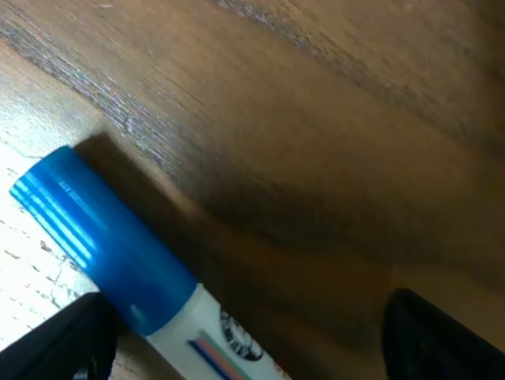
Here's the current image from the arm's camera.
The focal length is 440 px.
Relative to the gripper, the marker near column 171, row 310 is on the left.
